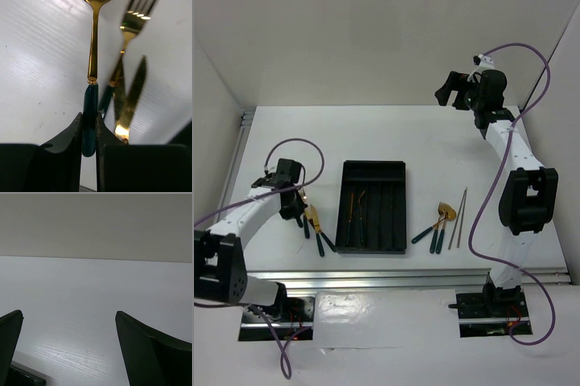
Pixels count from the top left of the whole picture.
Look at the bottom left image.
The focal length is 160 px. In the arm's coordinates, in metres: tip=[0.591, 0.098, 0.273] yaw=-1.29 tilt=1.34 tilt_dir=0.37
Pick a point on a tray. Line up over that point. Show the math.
Tray: at (23, 384)
Going straight down, the gripper lands at: (111, 348)
Gap right in the picture ~ -0.185 m
Gap up in the picture ~ -0.072 m
Picture right, in the arm's axes = (cos(yaw), sin(yaw)) = (cos(-1.29), sin(-1.29)) = (0.277, -0.961)
Picture up, in the arm's axes = (-sin(yaw), cos(yaw)) = (0.961, 0.277)
Move = gap right * picture right + gap up * picture up = -0.185 * (0.277, -0.961) + (-0.072) * (0.961, 0.277) = (-0.120, 0.158) m
New position = tip + move = (0.591, 0.098) + (-0.120, 0.158) = (0.471, 0.256) m
Distance to move = sqrt((-0.120)**2 + 0.158**2) = 0.198 m
Lined up before moving (within 0.02 m)? 0.198 >= 0.02, so no
